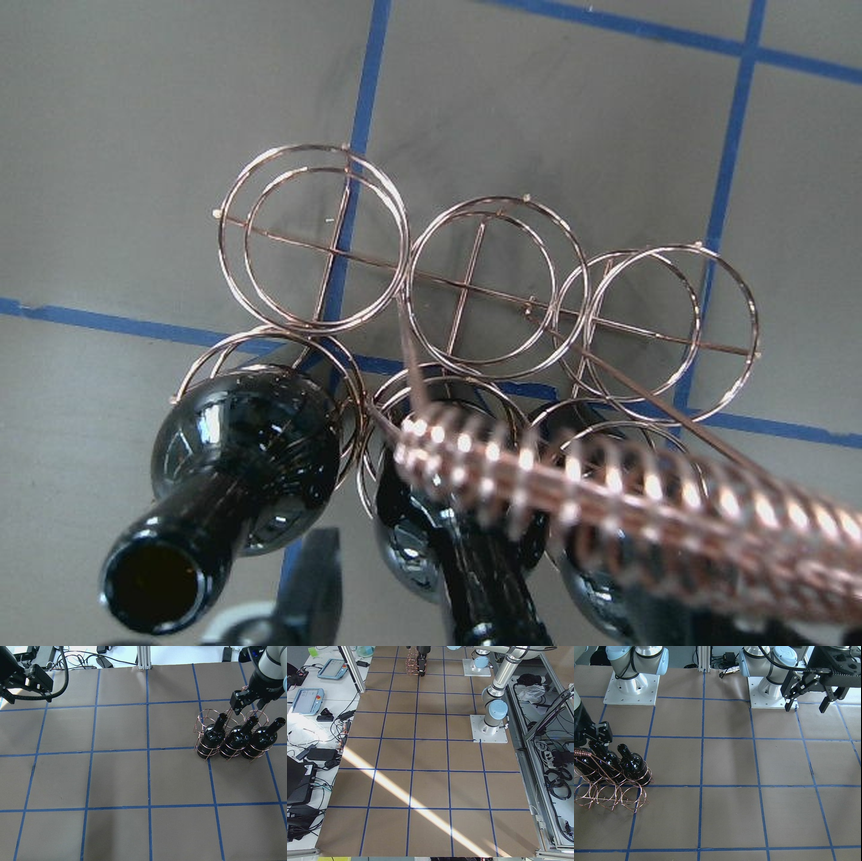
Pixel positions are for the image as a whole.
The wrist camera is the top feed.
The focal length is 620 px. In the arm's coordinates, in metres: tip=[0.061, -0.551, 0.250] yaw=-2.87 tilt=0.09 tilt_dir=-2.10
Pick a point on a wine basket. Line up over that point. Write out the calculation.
Wine basket: pixel (472, 283)
Spot straight below the gripper: (429, 402)
Offset right in the image ≈ 0.028 m
Offset up in the image ≈ 0.076 m
Image right, in the arm's axes = (cos(yaw), sin(yaw)) = (cos(-2.87), sin(-2.87)) = (-0.963, -0.268)
Image up, in the arm's axes = (-sin(yaw), cos(yaw)) = (0.268, -0.963)
Move = offset right · image right + offset up · image up = 0.028 · (-0.963, -0.268) + 0.076 · (0.268, -0.963) = (-0.007, -0.081) m
New position = tip + move = (0.061, -0.551) + (-0.007, -0.081) = (0.054, -0.632) m
Distance to move = √((-0.007)² + (-0.081)²) = 0.081 m
Lined up to begin with (within 0.02 m)? 0.081 ≥ 0.02, so no
